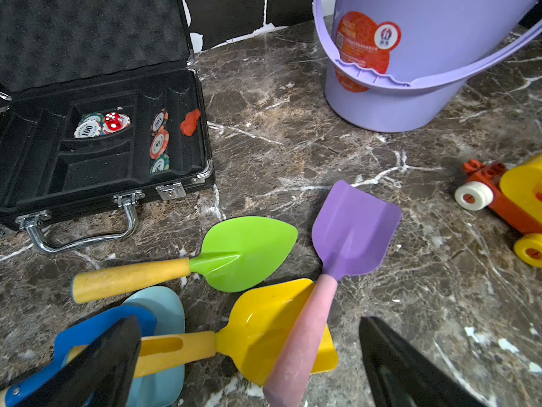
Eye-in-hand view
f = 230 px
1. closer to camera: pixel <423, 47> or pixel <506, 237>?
Pixel <423, 47>.
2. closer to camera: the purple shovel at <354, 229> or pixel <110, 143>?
The purple shovel at <354, 229>.
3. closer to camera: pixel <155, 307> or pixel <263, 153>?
Pixel <155, 307>.
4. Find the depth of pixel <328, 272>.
About 225 millimetres.
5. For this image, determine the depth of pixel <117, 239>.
About 243 millimetres.
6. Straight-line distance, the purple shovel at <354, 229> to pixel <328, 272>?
About 56 millimetres.
